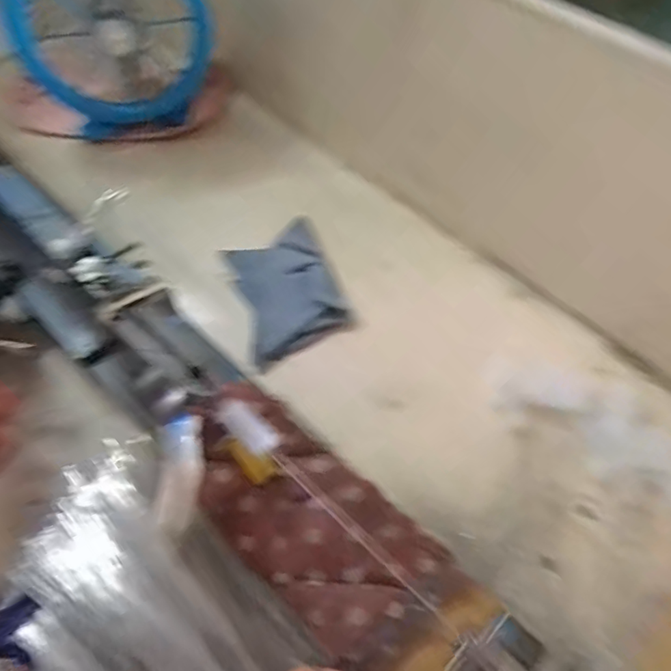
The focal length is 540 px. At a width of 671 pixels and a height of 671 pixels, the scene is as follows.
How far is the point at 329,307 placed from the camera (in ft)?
1.953

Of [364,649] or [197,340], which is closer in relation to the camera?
[364,649]

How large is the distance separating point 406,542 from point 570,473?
0.195 m

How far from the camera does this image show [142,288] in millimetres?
406

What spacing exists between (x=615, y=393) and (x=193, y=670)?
455 mm

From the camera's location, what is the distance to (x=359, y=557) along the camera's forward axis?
40.4 centimetres

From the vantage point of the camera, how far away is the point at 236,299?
0.602 m

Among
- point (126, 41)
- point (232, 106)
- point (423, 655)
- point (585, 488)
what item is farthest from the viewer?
point (232, 106)

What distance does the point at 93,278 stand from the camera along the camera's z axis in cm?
43.1

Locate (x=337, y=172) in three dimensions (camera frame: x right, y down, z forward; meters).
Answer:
(0.004, -0.243, 0.799)

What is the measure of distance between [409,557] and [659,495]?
25.1 cm

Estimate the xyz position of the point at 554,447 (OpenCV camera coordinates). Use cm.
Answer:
(21.1, 10.7, 51.6)

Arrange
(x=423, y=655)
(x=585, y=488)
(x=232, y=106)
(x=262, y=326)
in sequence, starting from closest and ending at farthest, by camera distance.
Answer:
(x=423, y=655) < (x=585, y=488) < (x=262, y=326) < (x=232, y=106)

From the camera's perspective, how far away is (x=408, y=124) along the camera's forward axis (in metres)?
0.840

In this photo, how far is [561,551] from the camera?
18.71 inches

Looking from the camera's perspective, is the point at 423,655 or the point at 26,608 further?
the point at 26,608

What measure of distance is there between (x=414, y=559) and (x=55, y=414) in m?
0.375

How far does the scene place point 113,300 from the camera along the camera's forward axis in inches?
15.90

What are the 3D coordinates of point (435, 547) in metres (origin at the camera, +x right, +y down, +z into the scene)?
(0.077, 0.164, 0.414)

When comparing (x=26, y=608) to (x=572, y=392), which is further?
(x=572, y=392)

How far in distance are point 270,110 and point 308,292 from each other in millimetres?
419

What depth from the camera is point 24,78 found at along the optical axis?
82.6cm

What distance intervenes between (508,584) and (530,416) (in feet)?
0.511
